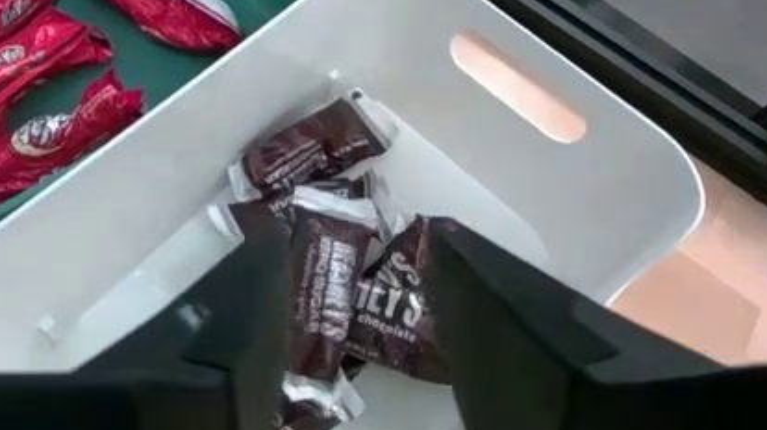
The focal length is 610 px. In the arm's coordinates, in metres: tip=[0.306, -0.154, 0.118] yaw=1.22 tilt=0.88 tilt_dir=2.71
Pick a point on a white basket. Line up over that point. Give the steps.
White basket: at (560, 97)
Spot straight below the gripper: (321, 354)
Error right in the image ≈ 0.080 m
Error up in the image ≈ 0.081 m
Image right, in the arm's axes = (cos(yaw), sin(yaw)) = (cos(1.22), sin(1.22)) = (0.344, 0.939)
Image up, in the arm's axes = (-sin(yaw), cos(yaw)) = (-0.939, 0.344)
Move = error right × image right + error up × image up = 0.080 × (0.344, 0.939) + 0.081 × (-0.939, 0.344) = (-0.049, 0.103) m
New position = tip + move = (0.306, -0.154) + (-0.049, 0.103) = (0.257, -0.051) m
Distance to move = √((-0.049)² + 0.103²) = 0.114 m
Lined up already (within 0.02 m)? 0.114 ≥ 0.02, so no
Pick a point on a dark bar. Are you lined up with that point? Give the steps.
Dark bar: at (323, 282)
Spot straight below the gripper: (321, 354)
Error right in the image ≈ 0.001 m
Error up in the image ≈ 0.024 m
Image right, in the arm's axes = (cos(yaw), sin(yaw)) = (cos(1.22), sin(1.22)) = (0.344, 0.939)
Image up, in the arm's axes = (-sin(yaw), cos(yaw)) = (-0.939, 0.344)
Move = error right × image right + error up × image up = 0.001 × (0.344, 0.939) + 0.024 × (-0.939, 0.344) = (-0.022, 0.009) m
New position = tip + move = (0.306, -0.154) + (-0.022, 0.009) = (0.284, -0.145) m
Distance to move = √((-0.022)² + 0.009²) = 0.024 m
Lined up (within 0.02 m)? 0.024 ≥ 0.02, so no
